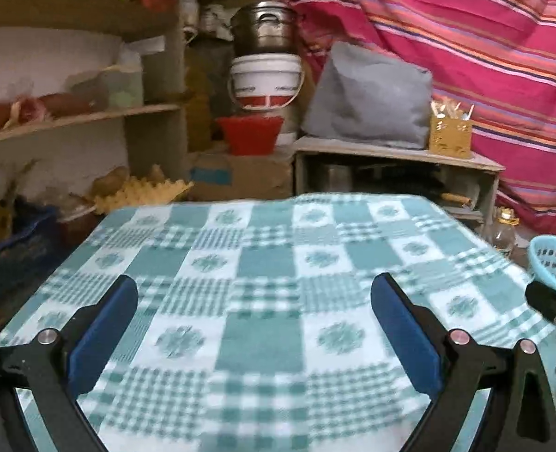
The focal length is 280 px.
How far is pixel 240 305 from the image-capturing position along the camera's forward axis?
31.5 centimetres

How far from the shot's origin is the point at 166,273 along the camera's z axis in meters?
0.36

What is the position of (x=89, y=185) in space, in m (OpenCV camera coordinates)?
(-0.605, -0.120, 0.770)

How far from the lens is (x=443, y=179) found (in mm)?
995

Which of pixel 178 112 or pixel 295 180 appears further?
pixel 295 180

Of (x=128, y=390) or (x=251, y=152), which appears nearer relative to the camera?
(x=128, y=390)

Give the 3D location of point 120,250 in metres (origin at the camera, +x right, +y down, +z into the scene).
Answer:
(-0.252, 0.045, 0.409)

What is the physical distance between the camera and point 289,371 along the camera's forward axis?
9.10 inches

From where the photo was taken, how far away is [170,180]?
0.92 meters

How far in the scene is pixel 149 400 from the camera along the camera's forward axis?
18.8cm

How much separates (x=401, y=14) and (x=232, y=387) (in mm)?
1365

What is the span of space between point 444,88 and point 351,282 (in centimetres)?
110.7

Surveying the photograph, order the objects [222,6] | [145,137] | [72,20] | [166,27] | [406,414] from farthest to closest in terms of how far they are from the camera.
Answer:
[222,6]
[145,137]
[166,27]
[72,20]
[406,414]

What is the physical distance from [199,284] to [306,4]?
1.31m

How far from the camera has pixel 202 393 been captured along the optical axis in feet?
0.66

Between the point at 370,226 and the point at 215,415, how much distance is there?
0.41 metres

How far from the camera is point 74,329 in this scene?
6.6cm

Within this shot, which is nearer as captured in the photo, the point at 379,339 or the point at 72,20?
the point at 379,339

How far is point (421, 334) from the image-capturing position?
0.244ft

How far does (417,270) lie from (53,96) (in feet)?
2.58

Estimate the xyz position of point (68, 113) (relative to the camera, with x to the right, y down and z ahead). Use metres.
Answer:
(-0.451, -0.233, 0.459)

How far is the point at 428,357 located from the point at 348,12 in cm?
135.2

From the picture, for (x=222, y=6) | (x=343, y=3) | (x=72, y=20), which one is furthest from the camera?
(x=222, y=6)
